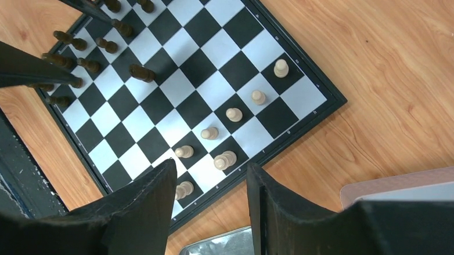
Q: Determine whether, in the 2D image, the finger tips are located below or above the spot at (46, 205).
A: The finger tips appear above the spot at (46, 205) in the 2D image.
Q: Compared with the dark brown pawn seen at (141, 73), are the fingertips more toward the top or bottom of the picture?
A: The fingertips are nearer the bottom of the picture than the dark brown pawn seen at (141, 73).
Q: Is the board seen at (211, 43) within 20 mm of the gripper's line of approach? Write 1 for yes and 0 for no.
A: 0
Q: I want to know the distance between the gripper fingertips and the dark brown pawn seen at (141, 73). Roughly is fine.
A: 197 mm from the fingertips.
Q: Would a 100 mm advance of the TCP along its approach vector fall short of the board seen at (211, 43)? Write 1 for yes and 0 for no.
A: 1
